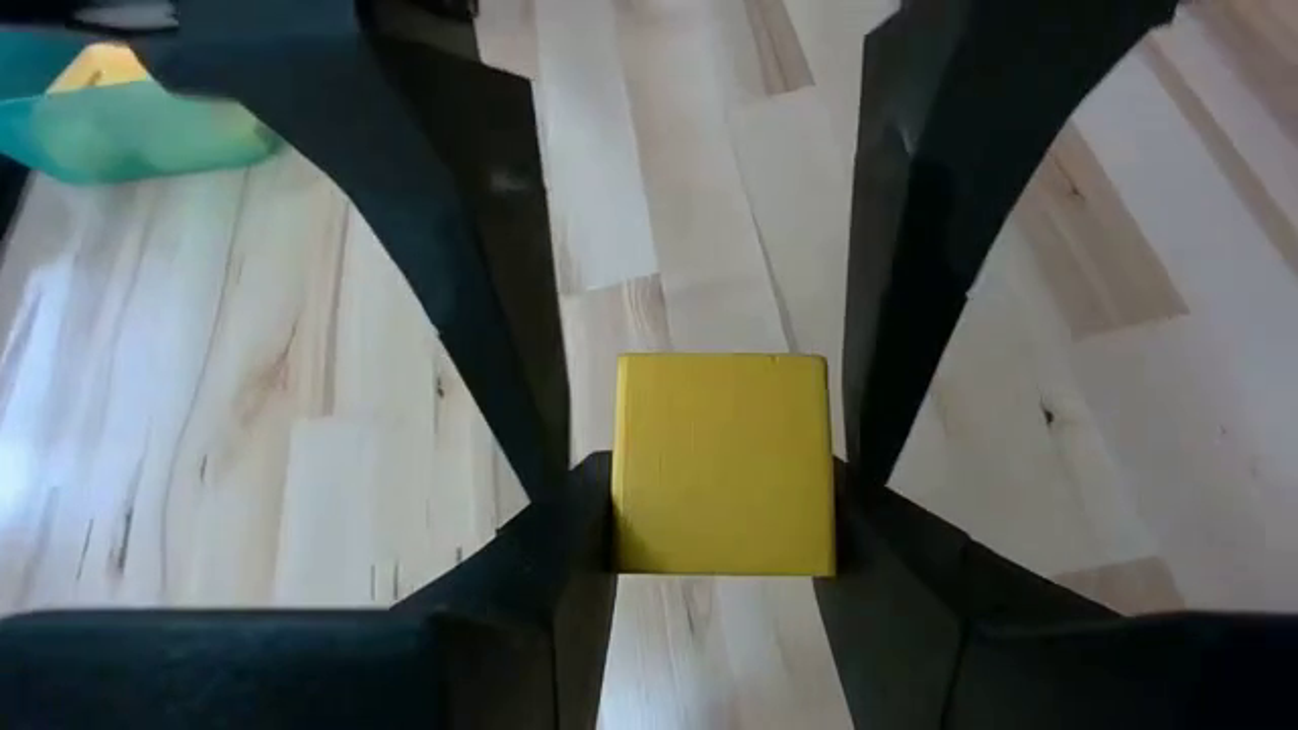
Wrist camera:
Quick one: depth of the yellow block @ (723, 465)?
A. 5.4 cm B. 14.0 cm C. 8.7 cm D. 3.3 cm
C
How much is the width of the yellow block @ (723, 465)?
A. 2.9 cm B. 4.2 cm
A
